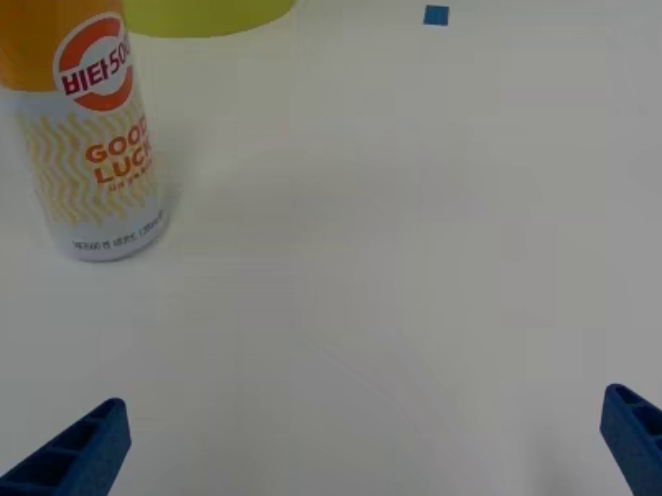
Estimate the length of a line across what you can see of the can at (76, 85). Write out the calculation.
Physical size ≈ 4.6 cm
Edge pixels: (6, 102), (133, 73)
Size in the image = √((133 - 6)² + (102 - 73)²) = 130 px
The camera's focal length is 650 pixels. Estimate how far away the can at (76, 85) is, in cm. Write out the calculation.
Distance = focal length × physical size / size in the image = 650 × 4.6 / 130 = 23.0 cm
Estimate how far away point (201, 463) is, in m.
0.215
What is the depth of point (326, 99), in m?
0.404
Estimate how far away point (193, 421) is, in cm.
22.8
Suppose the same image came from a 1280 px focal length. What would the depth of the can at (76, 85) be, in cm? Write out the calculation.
Distance = focal length × physical size / size in the image = 1280 × 4.6 / 130 = 45.3 cm
